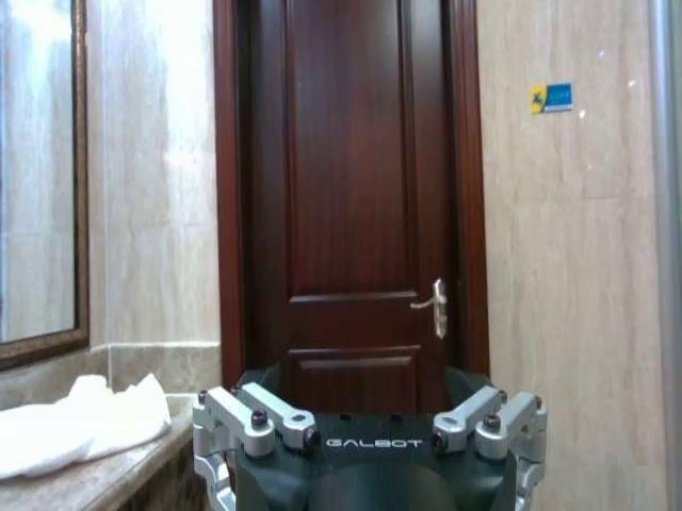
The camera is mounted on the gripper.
1. How far does the spot at <189, 215> lie from the point of view of this shot in cm? Just the number.
111.8
2. Camera-to-spot at <643, 396> range in cm? Just the number.
102.2
3. What depth would a depth sensor at the camera report for the spot at <123, 245> in cm? Just the number.
112.8
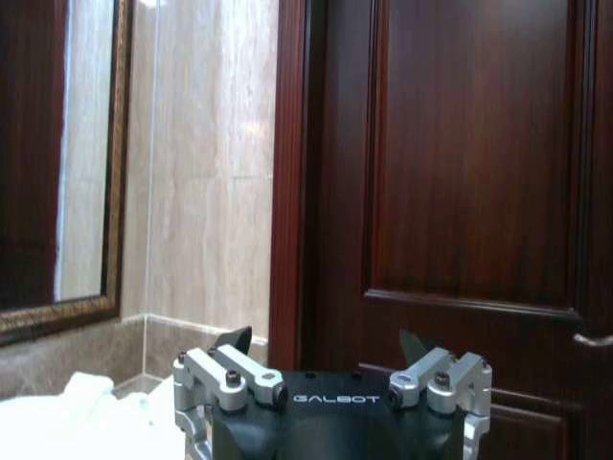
4. How far does the spot at <397, 212> lie from the point of view of this shot in cm? Just the number.
73.7
5. Camera-to-spot at <152, 168> range in cm? Just the number.
85.7
6. What depth would a depth sensor at the camera report for the spot at <493, 226> in cm? Just the number.
66.8
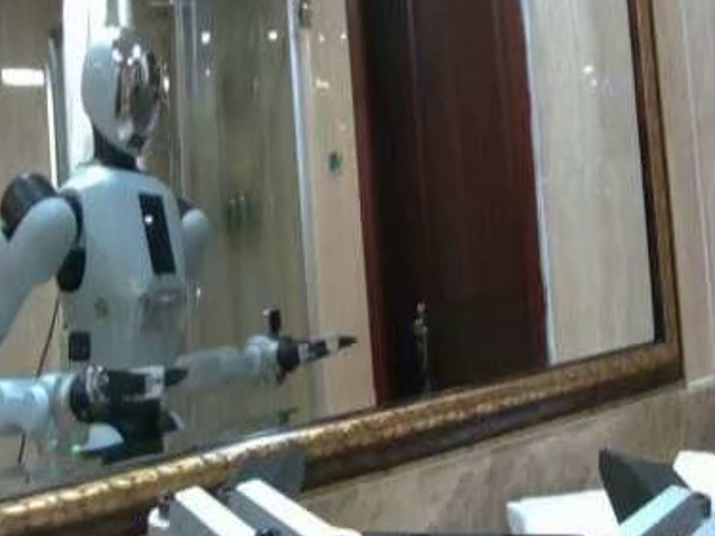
7. How far does the spot at <429, 69> lie from the point of view of this shot in cm? Just the number.
172.3
8. Camera-to-spot at <479, 351> range in cm? Just the number.
153.0
9. What depth would a depth sensor at the camera report for the spot at <252, 367> in cm? Just the number.
135.5
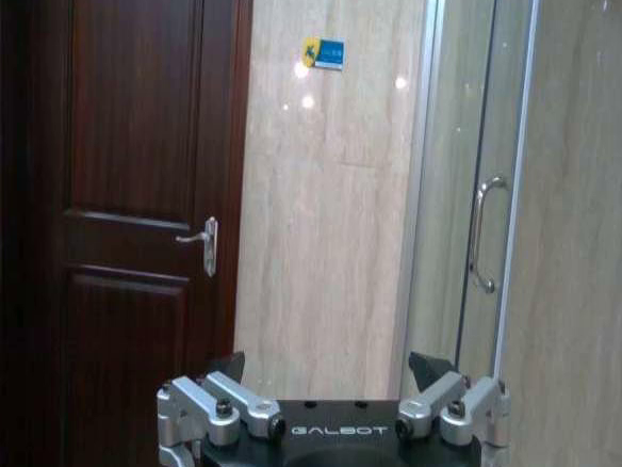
10. How far does the spot at <586, 241> lie from the point of view of this shot in cm? Just the number.
112.0
11. Camera-to-spot at <598, 460> range in cm? Just the number.
116.3
12. What depth would a depth sensor at the camera report for the spot at <197, 246> in cm? Just the number.
117.1
